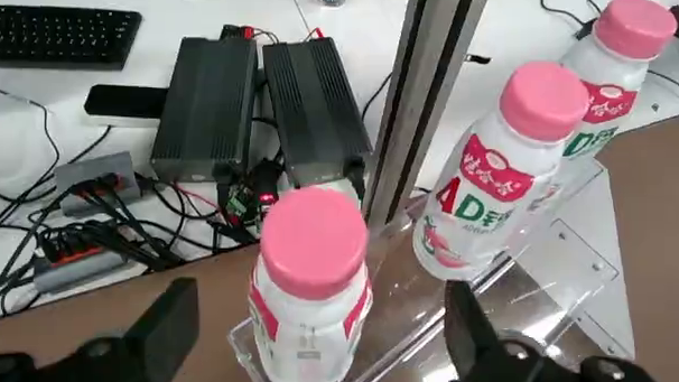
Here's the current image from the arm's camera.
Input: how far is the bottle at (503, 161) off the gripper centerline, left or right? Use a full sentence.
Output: In the left-right direction, the bottle at (503, 161) is displaced from the claw by 9.0 centimetres to the right.
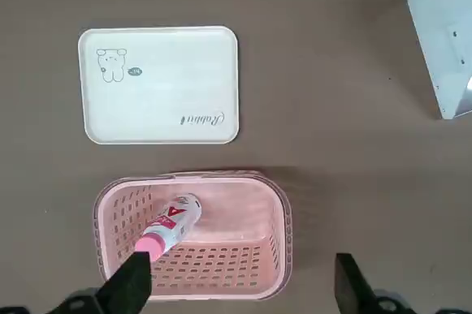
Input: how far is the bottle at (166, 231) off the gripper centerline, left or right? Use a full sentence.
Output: In the left-right direction, the bottle at (166, 231) is displaced from the claw by 14.0 centimetres to the left.
